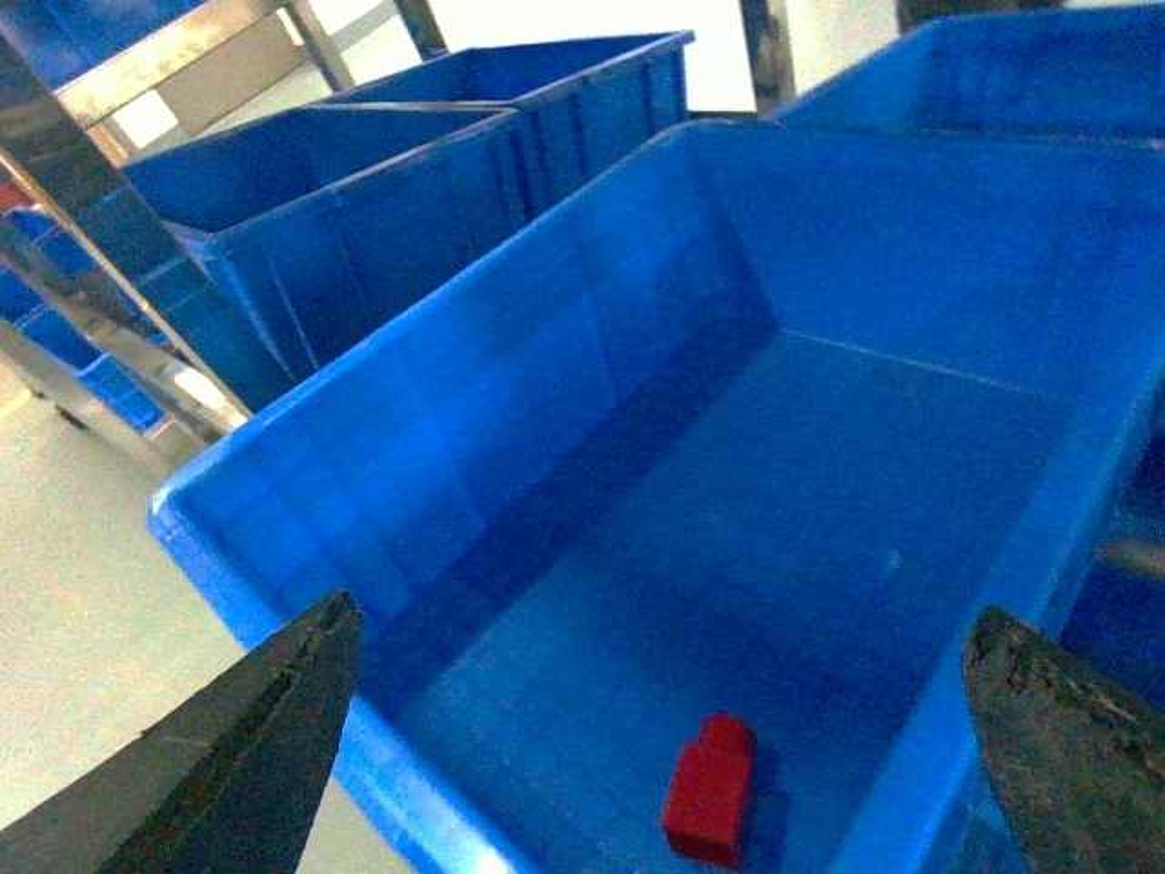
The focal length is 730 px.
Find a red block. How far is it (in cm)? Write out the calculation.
Location: (710, 796)
Opposite edges: (672, 783), (750, 794)
Span in pixels = √((750 - 672)² + (794 - 783)²) = 79 px
Real span ≈ 3.3 cm
Distance = focal length × real span / span in pixels = 730 × 3.3 / 79 = 30.5 cm
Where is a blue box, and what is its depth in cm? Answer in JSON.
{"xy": [330, 213], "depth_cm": 61.1}
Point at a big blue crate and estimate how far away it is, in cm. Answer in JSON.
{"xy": [794, 399], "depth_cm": 51.0}
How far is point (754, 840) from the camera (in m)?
0.311
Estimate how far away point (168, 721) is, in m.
0.073
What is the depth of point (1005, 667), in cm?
9.0
